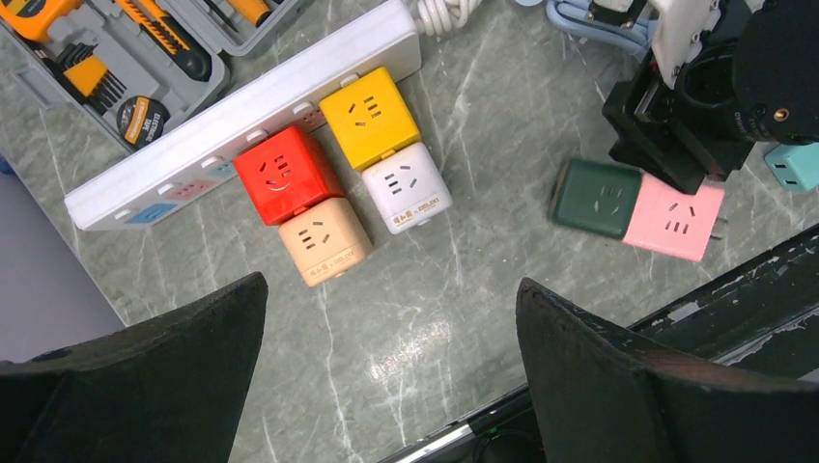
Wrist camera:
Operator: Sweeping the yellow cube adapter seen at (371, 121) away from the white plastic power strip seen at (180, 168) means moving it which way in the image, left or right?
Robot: right
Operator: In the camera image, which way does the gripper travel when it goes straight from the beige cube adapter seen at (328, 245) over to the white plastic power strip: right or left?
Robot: left
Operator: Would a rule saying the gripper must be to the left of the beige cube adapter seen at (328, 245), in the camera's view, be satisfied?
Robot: no
